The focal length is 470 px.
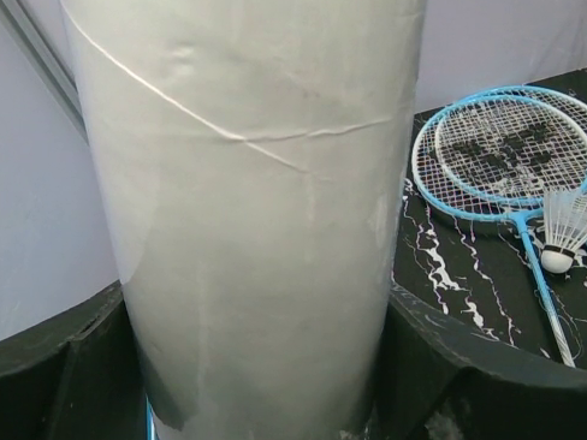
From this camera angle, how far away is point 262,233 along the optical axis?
7.8 centimetres

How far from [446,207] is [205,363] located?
49.4 centimetres

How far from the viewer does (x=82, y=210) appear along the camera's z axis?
636 millimetres

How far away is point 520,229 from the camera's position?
494mm

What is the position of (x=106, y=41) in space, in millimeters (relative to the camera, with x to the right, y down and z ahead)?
(-28, -26, 67)

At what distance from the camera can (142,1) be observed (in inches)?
2.42

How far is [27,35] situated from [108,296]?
61.1 cm

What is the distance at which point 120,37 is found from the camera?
65 mm

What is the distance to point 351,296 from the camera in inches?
3.65

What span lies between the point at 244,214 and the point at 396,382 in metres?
0.057

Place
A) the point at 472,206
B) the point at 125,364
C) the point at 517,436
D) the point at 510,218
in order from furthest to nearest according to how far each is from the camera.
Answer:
the point at 472,206
the point at 510,218
the point at 125,364
the point at 517,436

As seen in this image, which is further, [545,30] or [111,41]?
[545,30]

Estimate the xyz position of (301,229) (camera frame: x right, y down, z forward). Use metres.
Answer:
(0.001, 0.001, 0.079)

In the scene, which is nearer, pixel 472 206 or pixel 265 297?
pixel 265 297

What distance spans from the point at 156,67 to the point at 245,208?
0.025m

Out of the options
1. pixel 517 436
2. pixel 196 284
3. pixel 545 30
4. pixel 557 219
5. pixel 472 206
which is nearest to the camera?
pixel 517 436

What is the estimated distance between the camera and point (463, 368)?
0.246 ft

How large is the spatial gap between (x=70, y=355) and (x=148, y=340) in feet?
0.075

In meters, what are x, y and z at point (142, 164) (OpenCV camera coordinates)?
(-0.024, -0.009, 0.074)

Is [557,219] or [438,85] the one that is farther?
[438,85]

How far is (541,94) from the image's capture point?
0.654 meters

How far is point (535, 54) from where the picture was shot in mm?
665
